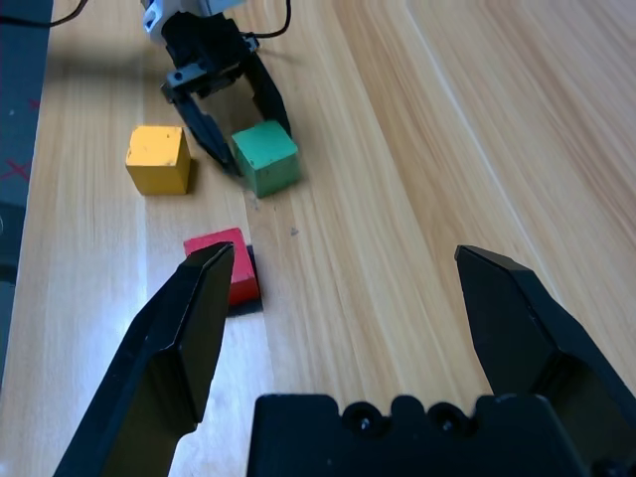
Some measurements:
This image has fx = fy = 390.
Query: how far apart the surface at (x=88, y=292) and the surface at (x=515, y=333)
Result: Around 286 mm.
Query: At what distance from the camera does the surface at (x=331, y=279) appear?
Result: Around 298 mm.
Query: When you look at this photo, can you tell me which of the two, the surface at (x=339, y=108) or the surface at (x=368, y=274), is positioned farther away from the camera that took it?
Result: The surface at (x=339, y=108) is more distant.
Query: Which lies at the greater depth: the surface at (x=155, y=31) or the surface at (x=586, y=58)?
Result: It's the surface at (x=586, y=58).
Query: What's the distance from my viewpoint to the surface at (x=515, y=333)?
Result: It's 92 mm away.
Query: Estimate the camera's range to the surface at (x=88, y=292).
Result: The depth is 284 mm.
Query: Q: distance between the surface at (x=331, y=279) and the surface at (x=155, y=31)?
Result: I'd say 229 mm.
